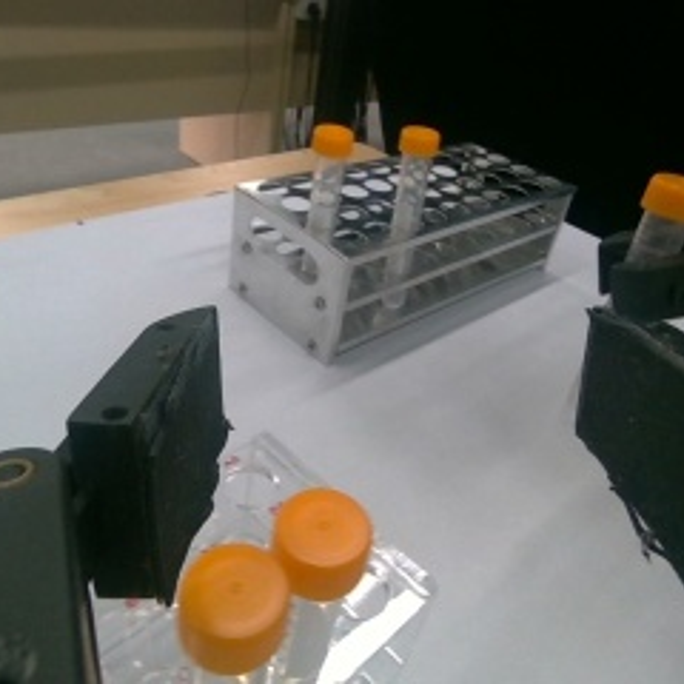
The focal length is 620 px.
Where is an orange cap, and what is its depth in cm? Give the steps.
Position in the image: (320, 528)
Opposite edges: (322, 488), (322, 599)
Size in pixels = 599 - 488 = 111 px
Actual size ≈ 2.2 cm
Depth = focal length · actual size / size in pixels = 620 · 2.2 / 111 = 12.3 cm
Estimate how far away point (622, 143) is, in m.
1.09
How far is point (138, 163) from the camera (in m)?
2.28
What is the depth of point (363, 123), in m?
1.63
